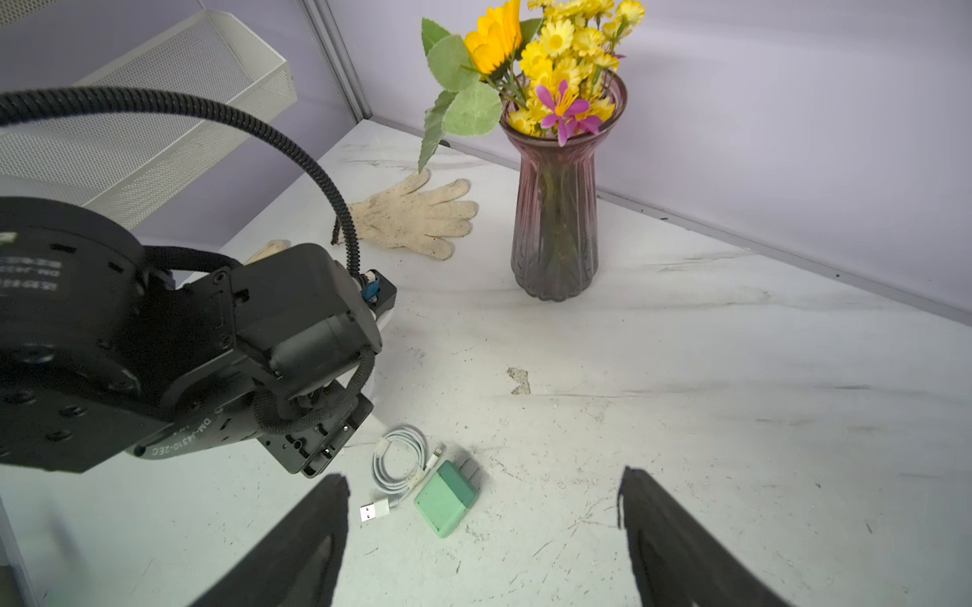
need width of the green plug adapter
(in mm) Number only. -> 42
Give the depth of the green plug adapter relative to the camera. (in mm) Number only. -> 306
